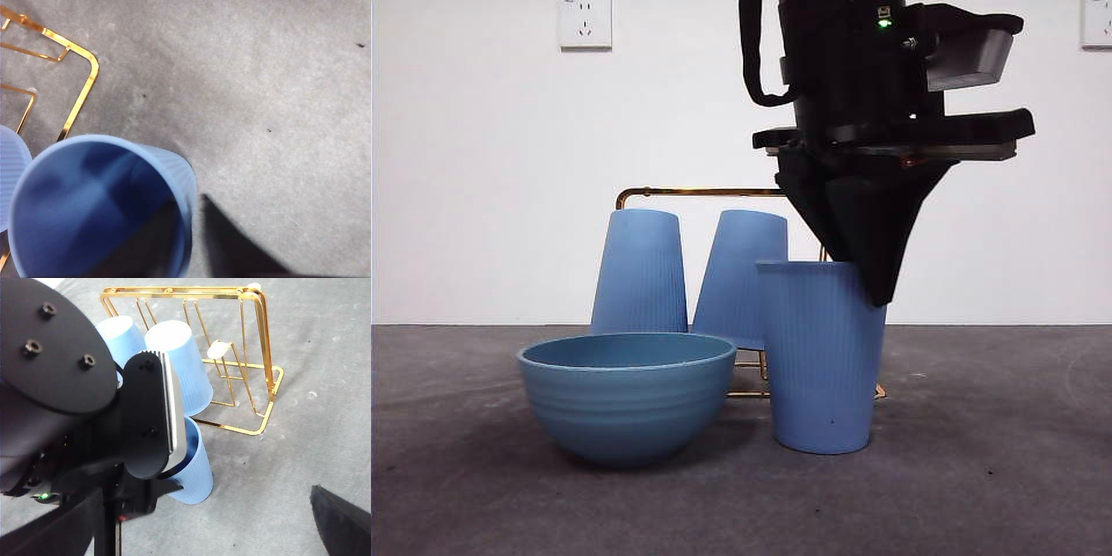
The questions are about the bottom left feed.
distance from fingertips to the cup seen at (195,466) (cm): 16.1
